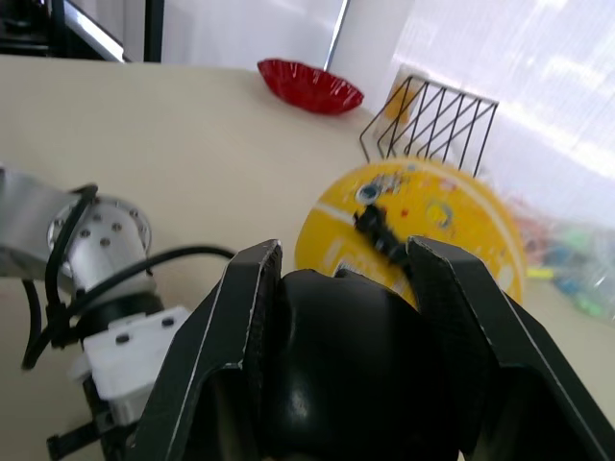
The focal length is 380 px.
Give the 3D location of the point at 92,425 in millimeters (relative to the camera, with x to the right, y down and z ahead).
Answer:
(-117, 106, 203)

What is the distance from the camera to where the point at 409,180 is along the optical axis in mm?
242

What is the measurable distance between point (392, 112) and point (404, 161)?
0.49 metres

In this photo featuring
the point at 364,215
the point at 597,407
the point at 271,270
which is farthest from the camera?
the point at 364,215

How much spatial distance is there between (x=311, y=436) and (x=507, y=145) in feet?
2.69

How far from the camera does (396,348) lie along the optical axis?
7.1 centimetres

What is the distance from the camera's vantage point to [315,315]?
0.07m

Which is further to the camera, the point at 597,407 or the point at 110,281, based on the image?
the point at 110,281

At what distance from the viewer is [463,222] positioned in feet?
0.73

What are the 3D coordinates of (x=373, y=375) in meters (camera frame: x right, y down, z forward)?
(0.012, 0.026, 0.067)

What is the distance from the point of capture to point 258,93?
2.547ft

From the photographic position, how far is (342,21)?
0.98 metres

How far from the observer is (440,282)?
0.248ft

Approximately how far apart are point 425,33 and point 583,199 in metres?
0.48

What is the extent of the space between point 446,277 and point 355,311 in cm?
1.9

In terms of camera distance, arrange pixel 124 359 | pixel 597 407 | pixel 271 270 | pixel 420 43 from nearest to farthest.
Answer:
1. pixel 597 407
2. pixel 271 270
3. pixel 124 359
4. pixel 420 43

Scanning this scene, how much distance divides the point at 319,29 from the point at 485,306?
45.35 inches

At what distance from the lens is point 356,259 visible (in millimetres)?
223

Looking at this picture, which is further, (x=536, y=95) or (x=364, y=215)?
(x=536, y=95)

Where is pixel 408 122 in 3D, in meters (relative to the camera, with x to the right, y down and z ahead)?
(0.196, -0.208, 0.729)

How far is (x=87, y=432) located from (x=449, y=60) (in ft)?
2.88

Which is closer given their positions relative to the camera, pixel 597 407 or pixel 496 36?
pixel 597 407

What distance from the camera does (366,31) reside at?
0.94m
